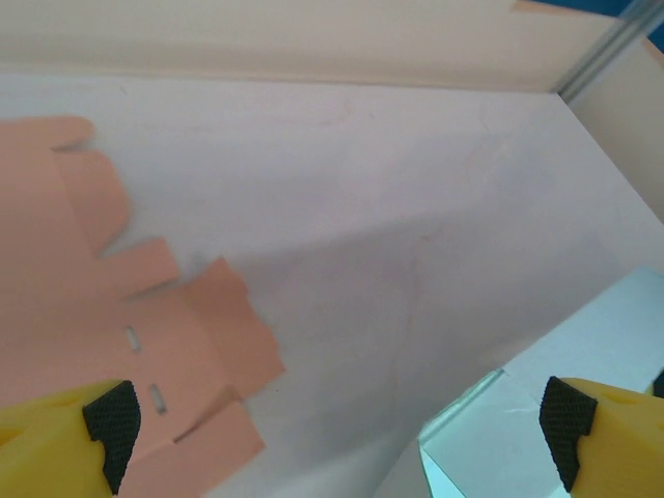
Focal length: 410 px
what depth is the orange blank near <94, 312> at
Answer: The depth is 27.5 cm.
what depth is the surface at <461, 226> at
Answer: The depth is 45.2 cm.
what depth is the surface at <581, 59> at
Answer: The depth is 69.7 cm.
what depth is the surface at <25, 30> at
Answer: The depth is 34.6 cm.
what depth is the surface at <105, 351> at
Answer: The depth is 26.6 cm.
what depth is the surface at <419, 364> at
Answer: The depth is 34.4 cm.
